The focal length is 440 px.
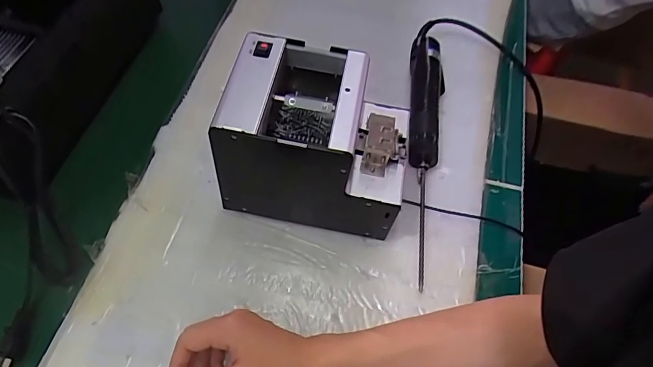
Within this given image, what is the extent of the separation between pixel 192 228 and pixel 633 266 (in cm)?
39.3

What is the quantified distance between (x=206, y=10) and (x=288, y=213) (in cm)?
77.9

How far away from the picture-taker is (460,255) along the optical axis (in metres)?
0.472

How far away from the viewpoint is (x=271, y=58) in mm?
410

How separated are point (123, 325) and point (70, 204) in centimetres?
24.0

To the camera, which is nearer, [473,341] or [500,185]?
[473,341]

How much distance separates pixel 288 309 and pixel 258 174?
5.42 inches

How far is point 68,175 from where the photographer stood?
56.3 centimetres

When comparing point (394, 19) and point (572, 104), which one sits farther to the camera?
point (572, 104)

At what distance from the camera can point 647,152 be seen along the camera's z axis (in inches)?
41.13

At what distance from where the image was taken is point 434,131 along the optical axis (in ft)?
1.696

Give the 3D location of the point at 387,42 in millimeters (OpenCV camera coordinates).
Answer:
(106, -246, 777)

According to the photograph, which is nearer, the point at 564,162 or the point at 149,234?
the point at 149,234

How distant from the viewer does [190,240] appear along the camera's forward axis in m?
0.463

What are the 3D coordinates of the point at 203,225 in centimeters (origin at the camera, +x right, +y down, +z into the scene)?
(-13.6, 4.7, 47.3)

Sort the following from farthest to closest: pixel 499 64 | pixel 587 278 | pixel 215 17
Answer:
pixel 215 17, pixel 499 64, pixel 587 278

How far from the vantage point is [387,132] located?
431mm

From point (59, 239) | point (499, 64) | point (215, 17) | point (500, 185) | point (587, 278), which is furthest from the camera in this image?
point (215, 17)

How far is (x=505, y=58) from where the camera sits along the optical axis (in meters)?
0.646

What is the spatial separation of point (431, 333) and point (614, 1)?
937 mm

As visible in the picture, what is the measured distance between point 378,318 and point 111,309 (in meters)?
0.261

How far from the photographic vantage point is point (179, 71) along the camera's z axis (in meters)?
0.688

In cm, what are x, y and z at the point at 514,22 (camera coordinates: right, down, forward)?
(29.6, -25.4, 71.4)
